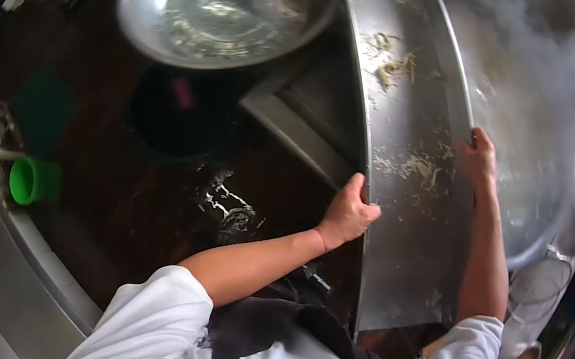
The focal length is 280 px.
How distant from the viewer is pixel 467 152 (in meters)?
0.448

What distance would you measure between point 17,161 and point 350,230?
68.43 inches

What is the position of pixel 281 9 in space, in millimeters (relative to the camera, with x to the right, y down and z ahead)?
(2, -548, 773)

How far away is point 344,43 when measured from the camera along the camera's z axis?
23.86 inches

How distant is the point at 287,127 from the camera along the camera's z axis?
660 millimetres

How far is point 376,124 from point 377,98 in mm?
59

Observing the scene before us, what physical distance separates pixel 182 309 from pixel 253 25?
32.34 inches

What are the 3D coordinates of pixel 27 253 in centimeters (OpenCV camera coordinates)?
(-81.8, 23.7, 56.4)

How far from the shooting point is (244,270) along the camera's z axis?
380mm

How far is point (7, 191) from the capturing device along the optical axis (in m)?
1.180

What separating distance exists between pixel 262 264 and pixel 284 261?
0.034 meters

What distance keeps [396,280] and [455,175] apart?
0.259m

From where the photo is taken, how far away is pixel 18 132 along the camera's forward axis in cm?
115.3

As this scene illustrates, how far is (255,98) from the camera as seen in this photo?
65.9 cm

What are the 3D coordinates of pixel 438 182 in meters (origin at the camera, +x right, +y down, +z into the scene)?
(0.331, 0.004, 0.536)

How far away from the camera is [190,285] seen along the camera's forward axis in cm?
31.3

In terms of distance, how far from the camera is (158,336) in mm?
209
